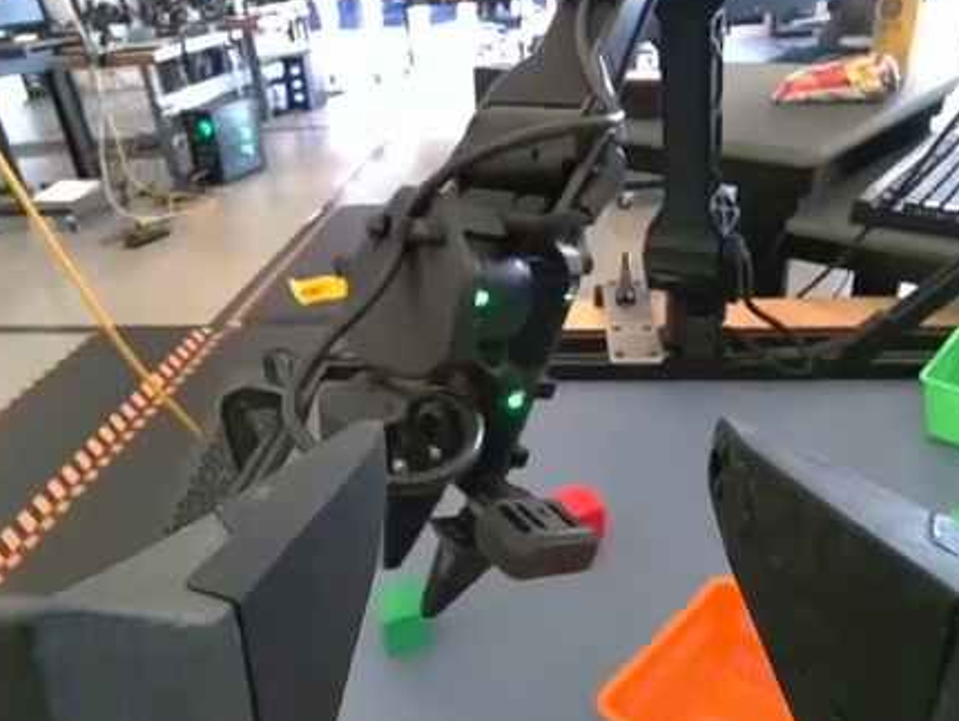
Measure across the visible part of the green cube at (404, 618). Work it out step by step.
Physical size ≈ 4.4 cm
Edge pixels: (396, 579), (412, 653)
Apparent size = √((412 - 396)² + (653 - 579)²) = 76 px
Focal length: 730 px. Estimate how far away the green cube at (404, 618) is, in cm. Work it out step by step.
Distance = focal length · physical size / apparent size = 730 · 4.4 / 76 = 42.3 cm
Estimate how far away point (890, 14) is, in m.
1.05
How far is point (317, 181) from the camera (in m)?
4.33
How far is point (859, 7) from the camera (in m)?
1.20
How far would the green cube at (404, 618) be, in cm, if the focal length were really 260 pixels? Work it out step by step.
Distance = focal length · physical size / apparent size = 260 · 4.4 / 76 = 15.1 cm
